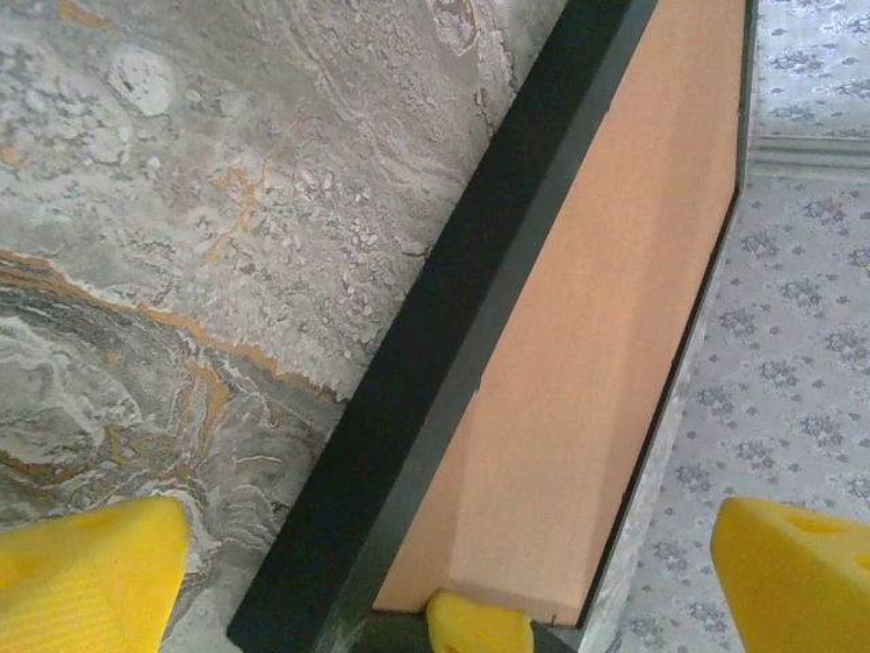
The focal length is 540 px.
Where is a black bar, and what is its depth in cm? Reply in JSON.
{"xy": [313, 592], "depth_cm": 12.9}
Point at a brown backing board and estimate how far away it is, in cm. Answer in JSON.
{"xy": [521, 504], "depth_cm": 23.4}
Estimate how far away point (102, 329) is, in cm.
9.3
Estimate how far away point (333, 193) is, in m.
0.13
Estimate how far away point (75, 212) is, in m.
0.09
